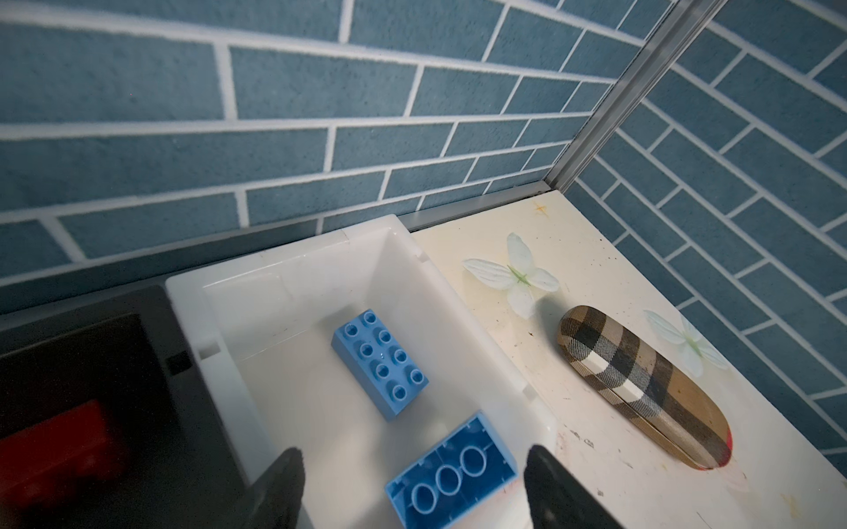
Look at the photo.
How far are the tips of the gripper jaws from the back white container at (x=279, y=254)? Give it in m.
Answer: 0.103m
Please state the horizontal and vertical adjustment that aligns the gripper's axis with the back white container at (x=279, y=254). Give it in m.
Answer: 0.065m left, 0.035m up
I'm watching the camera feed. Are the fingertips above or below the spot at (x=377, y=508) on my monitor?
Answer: above
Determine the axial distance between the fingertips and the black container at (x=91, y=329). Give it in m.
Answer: 0.023m
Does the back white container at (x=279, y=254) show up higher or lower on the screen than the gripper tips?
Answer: higher
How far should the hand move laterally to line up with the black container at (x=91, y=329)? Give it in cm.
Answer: 11.3cm left
